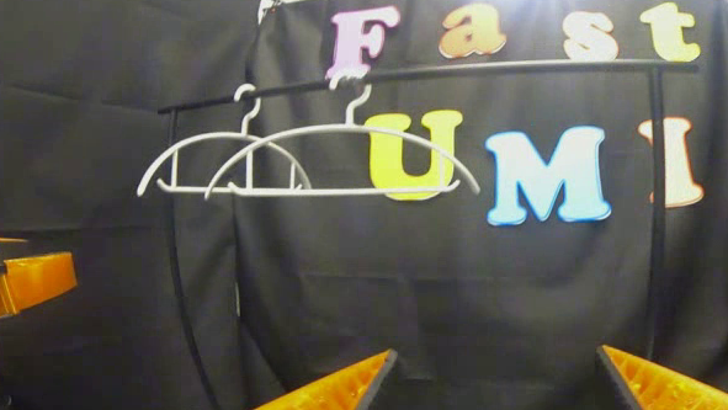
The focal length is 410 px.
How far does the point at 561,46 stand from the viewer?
1.006 meters

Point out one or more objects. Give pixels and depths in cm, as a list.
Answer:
- black rail (435, 72): 47.4 cm

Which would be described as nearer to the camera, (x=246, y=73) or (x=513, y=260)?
(x=513, y=260)

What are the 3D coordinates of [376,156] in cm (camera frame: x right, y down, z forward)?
(3.7, -17.3, 126.2)

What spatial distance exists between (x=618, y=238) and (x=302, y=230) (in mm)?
945

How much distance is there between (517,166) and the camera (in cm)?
102.6

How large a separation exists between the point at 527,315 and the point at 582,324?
0.491 feet

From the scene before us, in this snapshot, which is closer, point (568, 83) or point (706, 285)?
point (706, 285)

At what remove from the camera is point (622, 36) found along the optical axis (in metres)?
0.914

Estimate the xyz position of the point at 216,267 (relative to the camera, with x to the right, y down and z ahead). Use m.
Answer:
(-0.512, 0.236, 1.257)

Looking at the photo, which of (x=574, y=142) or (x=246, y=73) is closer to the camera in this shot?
(x=574, y=142)

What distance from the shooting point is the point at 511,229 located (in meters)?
1.004

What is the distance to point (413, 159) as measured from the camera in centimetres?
120.7

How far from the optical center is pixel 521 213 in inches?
39.39

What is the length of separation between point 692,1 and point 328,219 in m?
1.463

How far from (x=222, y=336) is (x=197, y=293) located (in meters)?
0.186

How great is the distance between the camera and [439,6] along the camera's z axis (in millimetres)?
1198

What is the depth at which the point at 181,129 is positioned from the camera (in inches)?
47.53
